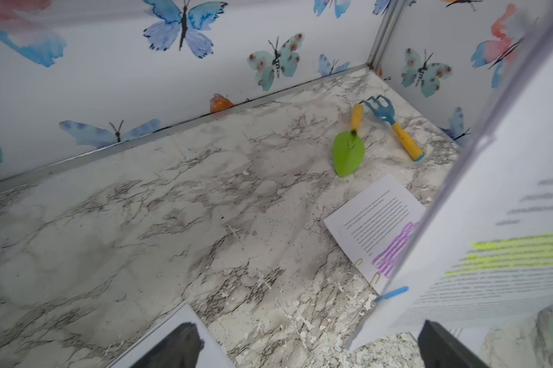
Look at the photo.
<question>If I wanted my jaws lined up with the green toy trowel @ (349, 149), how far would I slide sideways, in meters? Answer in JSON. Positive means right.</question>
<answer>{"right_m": 0.095}</answer>
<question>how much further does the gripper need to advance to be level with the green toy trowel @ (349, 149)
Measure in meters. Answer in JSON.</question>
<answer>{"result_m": 0.410}</answer>
